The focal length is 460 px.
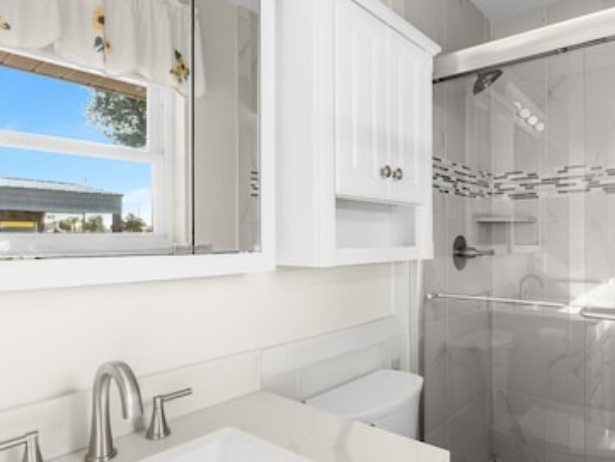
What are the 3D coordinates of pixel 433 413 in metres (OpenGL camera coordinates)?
(0.51, -0.73, -1.74)

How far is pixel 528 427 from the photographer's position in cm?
172

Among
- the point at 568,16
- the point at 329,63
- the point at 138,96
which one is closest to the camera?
the point at 138,96

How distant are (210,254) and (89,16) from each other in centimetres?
53

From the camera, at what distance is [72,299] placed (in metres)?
0.97

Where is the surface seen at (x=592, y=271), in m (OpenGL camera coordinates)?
(1.10, -0.16, -1.61)

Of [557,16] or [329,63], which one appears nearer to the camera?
[329,63]

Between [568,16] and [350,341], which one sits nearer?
[350,341]

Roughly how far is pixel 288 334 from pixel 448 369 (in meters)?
0.83

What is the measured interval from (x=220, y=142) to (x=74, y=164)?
32 cm

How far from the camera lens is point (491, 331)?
179cm

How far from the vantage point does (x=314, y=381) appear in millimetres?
1380

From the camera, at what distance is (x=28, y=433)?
830mm

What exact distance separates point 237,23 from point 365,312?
3.18 feet

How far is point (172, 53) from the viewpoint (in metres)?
1.07

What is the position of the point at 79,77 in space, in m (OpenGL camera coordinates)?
(-0.42, 0.29, -0.93)

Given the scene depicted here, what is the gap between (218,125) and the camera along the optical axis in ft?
3.72

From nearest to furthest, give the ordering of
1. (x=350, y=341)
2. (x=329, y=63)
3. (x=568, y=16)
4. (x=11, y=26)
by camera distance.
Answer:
(x=11, y=26), (x=329, y=63), (x=350, y=341), (x=568, y=16)

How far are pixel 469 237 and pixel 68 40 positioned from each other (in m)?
1.44

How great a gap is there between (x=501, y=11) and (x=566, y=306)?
158 cm

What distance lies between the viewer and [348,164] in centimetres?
125

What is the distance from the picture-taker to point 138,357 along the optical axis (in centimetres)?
105

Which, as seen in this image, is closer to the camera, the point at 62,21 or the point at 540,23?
the point at 62,21
